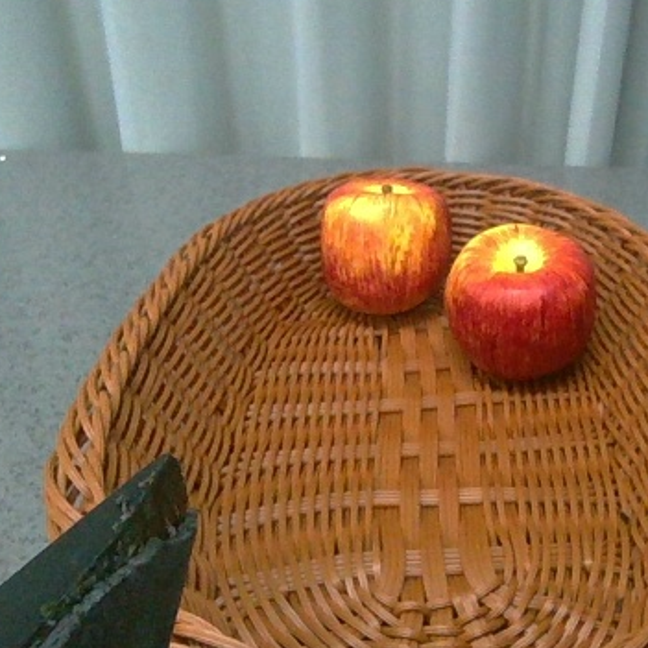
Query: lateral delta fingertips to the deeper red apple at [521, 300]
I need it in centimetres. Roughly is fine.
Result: 4 right
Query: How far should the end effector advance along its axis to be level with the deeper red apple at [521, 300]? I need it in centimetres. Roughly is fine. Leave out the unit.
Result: 20
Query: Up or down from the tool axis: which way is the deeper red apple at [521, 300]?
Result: down
